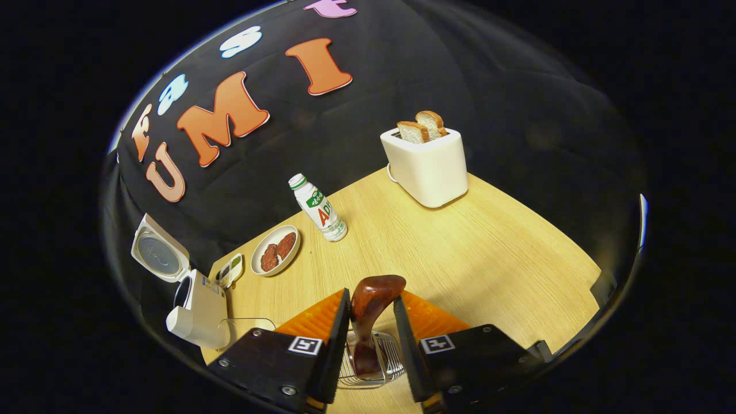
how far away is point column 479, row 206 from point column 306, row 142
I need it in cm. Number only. 57.1
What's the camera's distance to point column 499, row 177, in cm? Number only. 65.6
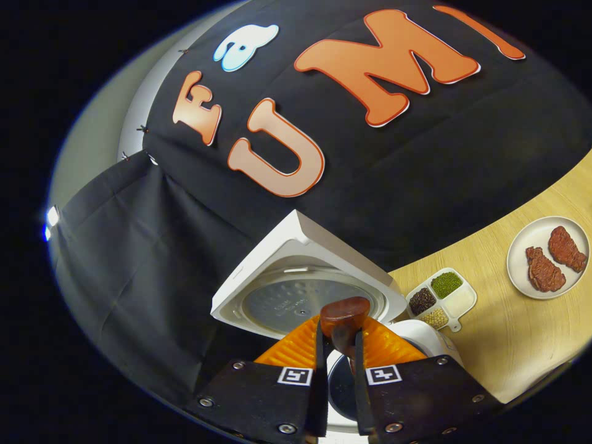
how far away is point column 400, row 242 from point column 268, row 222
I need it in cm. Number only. 48.2
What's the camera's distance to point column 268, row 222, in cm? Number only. 74.7
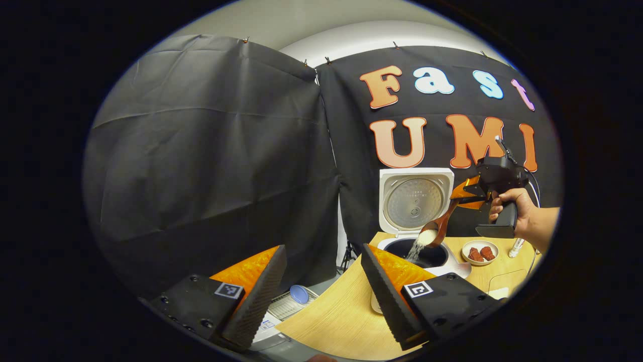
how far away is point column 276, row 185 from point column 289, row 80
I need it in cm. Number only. 71.8
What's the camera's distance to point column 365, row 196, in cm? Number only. 100.9
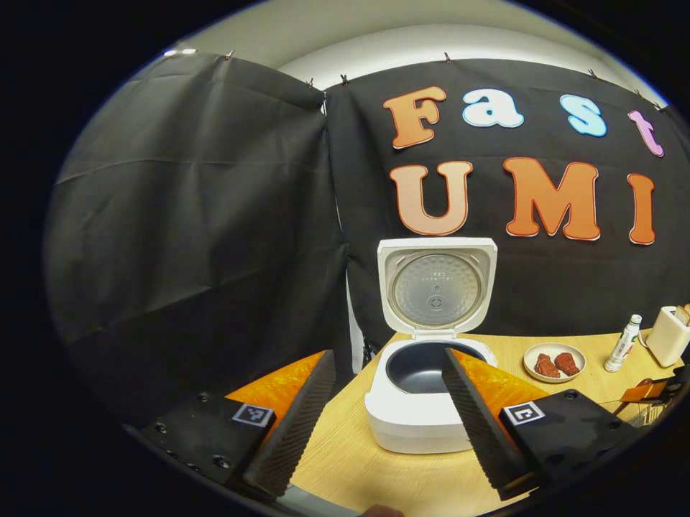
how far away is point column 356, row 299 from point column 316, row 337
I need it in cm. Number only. 29.8
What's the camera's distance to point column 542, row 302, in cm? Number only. 55.2
